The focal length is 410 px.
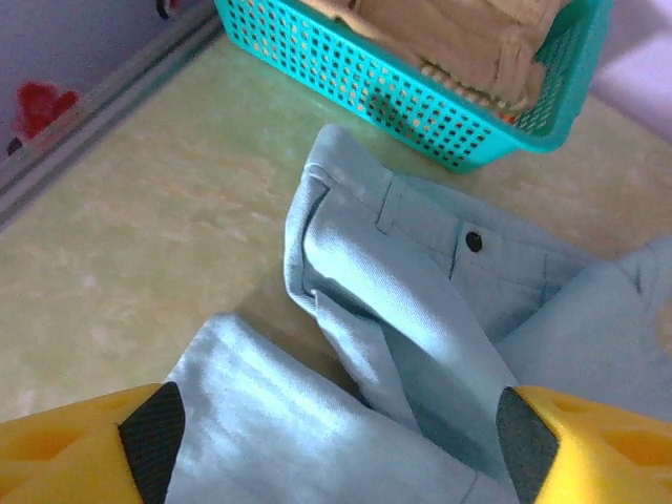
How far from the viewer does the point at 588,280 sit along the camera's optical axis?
1.123 ft

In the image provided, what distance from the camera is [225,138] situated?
37.2 cm

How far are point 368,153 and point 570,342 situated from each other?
231mm

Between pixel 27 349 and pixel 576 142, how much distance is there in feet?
1.827

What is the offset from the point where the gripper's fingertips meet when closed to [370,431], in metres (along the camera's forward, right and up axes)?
(0.173, 0.021, -0.087)

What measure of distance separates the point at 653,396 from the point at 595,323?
0.101m

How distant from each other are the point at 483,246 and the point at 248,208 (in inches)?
8.41

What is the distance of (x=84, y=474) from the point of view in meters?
0.064

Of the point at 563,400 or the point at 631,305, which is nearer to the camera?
the point at 563,400

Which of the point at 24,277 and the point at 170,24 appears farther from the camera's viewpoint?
the point at 170,24

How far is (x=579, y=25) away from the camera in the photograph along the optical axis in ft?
1.314

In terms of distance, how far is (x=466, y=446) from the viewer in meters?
0.299

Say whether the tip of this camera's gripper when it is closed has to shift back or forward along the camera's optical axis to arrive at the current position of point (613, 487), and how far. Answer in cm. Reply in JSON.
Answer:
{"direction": "back", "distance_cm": 3.5}

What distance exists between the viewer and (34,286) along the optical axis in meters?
0.294

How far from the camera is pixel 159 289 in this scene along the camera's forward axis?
0.312 m

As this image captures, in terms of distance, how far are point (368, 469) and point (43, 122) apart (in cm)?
40.9

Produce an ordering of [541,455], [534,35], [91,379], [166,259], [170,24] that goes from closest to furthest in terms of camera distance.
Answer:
[541,455]
[91,379]
[166,259]
[534,35]
[170,24]

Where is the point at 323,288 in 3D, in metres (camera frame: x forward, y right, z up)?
(0.317, -0.009, -0.028)

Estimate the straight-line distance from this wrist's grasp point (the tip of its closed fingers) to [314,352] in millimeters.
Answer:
229

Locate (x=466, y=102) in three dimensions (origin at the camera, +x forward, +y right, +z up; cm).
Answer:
(30.8, 9.8, 11.2)

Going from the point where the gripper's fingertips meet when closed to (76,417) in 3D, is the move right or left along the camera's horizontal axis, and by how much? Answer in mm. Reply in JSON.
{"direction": "left", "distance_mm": 47}

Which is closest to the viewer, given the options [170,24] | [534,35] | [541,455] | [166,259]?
[541,455]

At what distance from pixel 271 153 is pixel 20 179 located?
21.9 cm

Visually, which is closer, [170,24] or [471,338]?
[471,338]

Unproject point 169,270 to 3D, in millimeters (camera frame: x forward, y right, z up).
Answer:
(319, -129, -14)

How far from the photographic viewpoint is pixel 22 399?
0.878 ft

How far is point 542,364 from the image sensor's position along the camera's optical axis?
1.068ft
